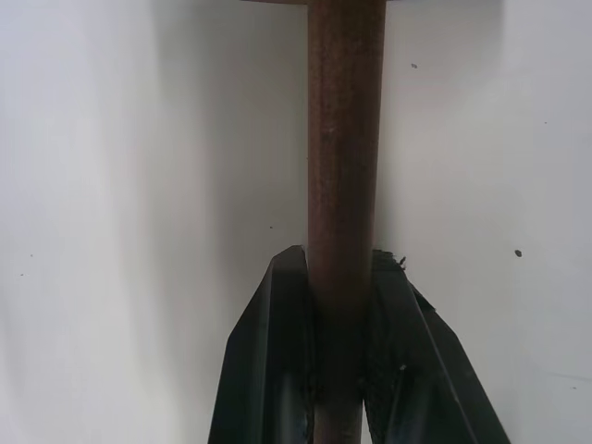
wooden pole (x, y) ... (344, 166)
